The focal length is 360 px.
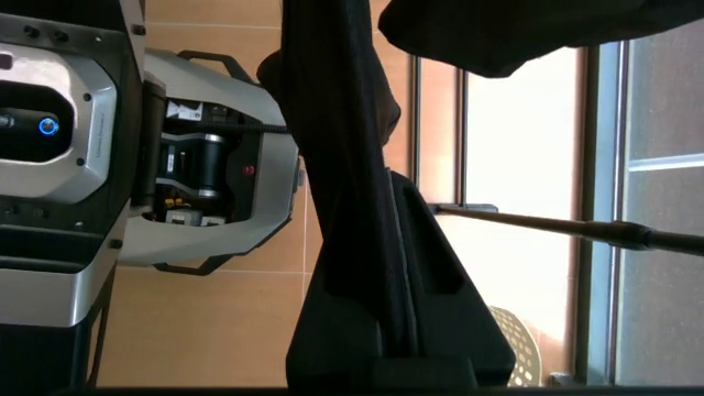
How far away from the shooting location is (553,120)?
117.2 centimetres

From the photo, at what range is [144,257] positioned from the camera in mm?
903

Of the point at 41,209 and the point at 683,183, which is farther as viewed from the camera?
the point at 683,183

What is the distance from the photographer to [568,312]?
1.190 m

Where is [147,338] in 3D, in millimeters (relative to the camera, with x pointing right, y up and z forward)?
(-668, -461, 1164)

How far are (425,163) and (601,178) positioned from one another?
580mm

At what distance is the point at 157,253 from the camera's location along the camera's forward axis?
90.0cm

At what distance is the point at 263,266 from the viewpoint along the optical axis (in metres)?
1.169

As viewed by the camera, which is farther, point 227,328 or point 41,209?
point 227,328

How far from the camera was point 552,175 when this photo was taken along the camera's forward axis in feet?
3.864

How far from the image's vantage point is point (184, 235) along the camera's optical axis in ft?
2.996

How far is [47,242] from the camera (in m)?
0.327

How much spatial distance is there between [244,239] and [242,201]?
9.9 centimetres

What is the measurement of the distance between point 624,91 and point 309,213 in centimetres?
108.8

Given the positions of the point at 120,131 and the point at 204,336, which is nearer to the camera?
the point at 120,131

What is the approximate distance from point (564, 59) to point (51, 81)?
4.415 ft

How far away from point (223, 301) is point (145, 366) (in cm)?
33.9

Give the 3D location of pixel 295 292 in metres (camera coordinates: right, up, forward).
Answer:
(-0.181, -0.308, 1.174)

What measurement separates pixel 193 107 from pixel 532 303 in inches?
47.91

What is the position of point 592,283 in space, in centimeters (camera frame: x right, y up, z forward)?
(79.8, -27.9, 116.2)

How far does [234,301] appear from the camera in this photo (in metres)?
1.169
